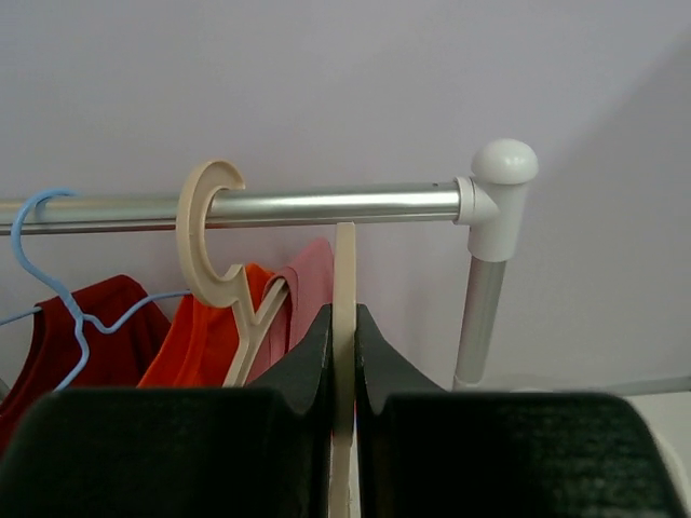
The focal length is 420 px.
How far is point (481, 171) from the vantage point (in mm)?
206

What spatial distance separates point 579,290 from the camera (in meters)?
0.591

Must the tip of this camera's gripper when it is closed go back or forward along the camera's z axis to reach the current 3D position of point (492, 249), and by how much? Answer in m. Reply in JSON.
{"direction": "forward", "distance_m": 0.080}

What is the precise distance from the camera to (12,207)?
0.216 m

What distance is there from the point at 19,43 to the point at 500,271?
17.00 inches

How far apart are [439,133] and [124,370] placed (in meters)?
0.422

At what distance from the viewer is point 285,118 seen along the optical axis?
0.414 metres

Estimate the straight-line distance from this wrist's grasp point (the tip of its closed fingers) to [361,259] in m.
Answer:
0.377

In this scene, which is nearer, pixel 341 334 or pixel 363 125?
pixel 341 334

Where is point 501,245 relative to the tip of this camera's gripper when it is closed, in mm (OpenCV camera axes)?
(84, -27, 77)

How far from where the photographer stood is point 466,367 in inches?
11.84

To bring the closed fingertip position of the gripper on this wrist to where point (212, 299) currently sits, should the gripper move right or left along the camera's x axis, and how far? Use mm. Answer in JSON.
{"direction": "left", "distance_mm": 73}

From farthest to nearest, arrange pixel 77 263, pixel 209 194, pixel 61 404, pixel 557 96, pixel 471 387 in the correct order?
pixel 77 263, pixel 557 96, pixel 471 387, pixel 209 194, pixel 61 404

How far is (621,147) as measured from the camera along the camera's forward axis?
0.462 meters

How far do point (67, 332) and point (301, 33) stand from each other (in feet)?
1.121

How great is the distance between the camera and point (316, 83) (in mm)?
397

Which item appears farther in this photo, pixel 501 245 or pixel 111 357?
pixel 111 357

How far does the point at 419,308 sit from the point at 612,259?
10.46 inches

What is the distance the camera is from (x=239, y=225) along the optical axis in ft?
0.730

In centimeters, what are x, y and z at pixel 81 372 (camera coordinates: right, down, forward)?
(-25.4, 10.5, 39.7)

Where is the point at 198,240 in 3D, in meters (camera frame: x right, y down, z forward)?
(-0.077, -0.011, 0.214)

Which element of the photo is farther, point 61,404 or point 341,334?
point 341,334

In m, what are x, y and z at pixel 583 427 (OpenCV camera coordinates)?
(0.018, 0.013, 0.032)

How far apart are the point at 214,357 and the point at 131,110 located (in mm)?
247

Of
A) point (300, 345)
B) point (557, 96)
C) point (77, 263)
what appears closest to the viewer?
point (300, 345)

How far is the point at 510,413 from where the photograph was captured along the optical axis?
0.108ft

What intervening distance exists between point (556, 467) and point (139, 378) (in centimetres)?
53.0
